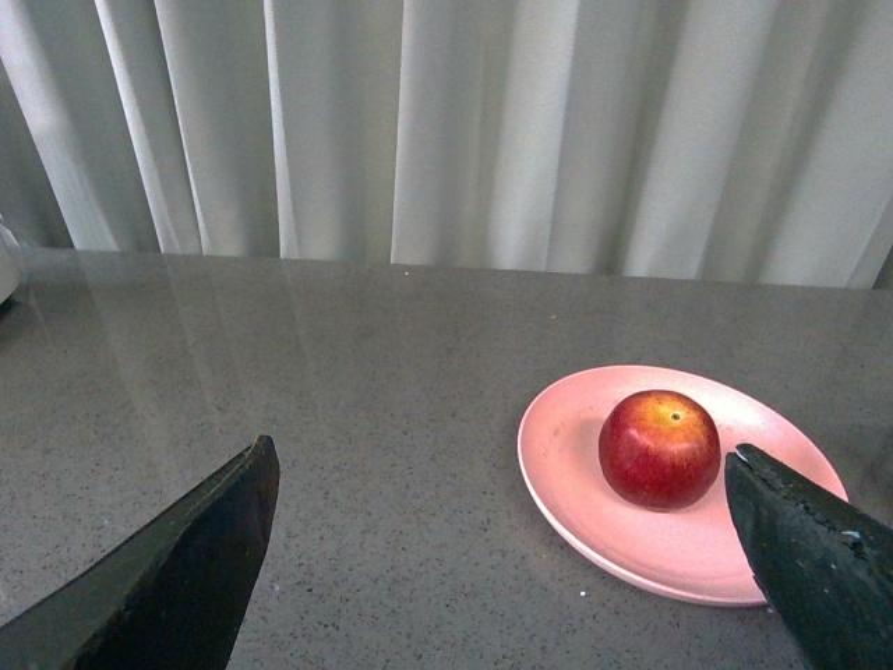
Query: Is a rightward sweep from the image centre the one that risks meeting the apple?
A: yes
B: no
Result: A
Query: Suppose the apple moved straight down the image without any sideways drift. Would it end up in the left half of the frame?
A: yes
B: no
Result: B
